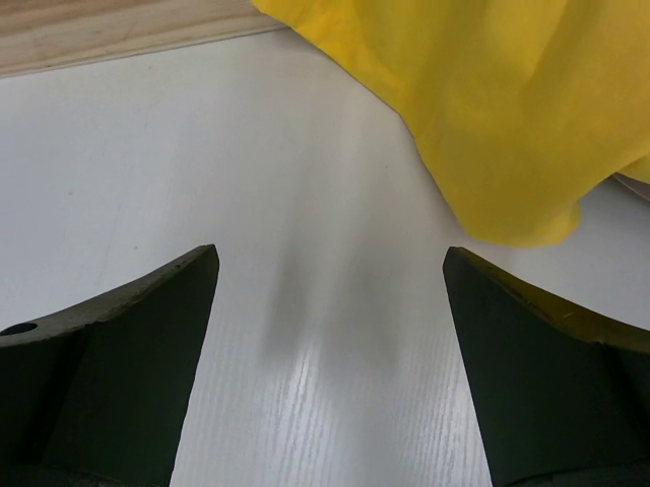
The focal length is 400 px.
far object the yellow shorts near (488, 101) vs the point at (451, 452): the point at (451, 452)
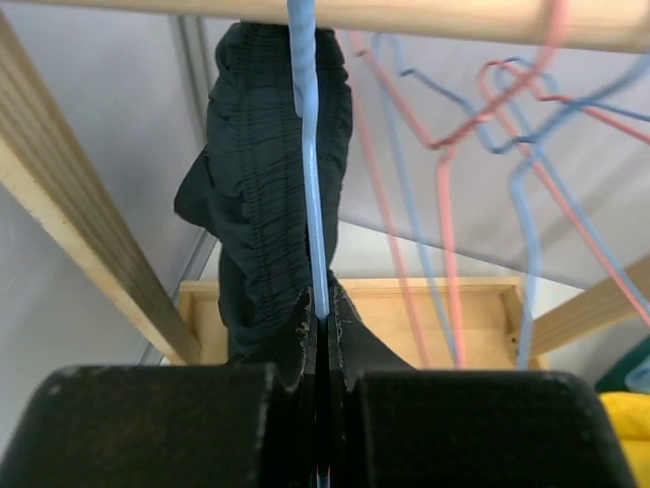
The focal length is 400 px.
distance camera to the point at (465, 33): 14.1cm
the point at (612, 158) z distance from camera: 49.2cm
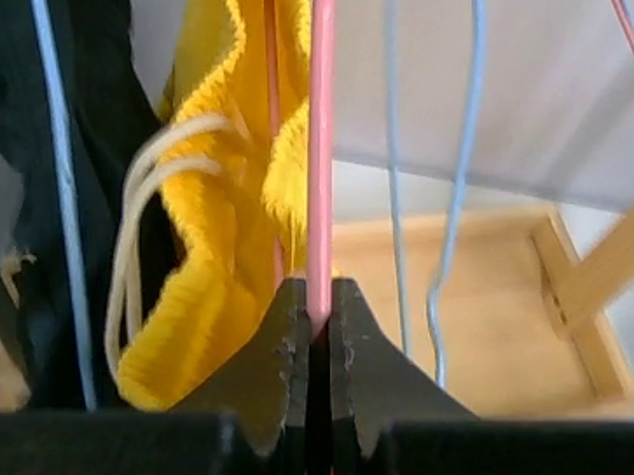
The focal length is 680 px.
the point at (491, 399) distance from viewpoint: 65.8cm
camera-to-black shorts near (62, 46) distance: 32.0cm
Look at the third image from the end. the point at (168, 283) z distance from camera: 10.6cm
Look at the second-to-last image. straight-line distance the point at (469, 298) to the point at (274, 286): 54.2cm
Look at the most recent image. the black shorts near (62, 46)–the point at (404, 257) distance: 47.4cm
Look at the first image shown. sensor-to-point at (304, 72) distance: 30.0cm
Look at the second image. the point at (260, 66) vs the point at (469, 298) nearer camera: the point at (260, 66)
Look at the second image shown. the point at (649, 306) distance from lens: 40.8cm
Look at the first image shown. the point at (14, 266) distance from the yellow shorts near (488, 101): 33.0cm
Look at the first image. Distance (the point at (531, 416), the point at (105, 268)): 27.5cm
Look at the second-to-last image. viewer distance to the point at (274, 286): 23.9cm
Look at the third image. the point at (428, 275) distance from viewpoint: 72.0cm
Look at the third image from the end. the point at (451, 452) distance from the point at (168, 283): 20.6cm
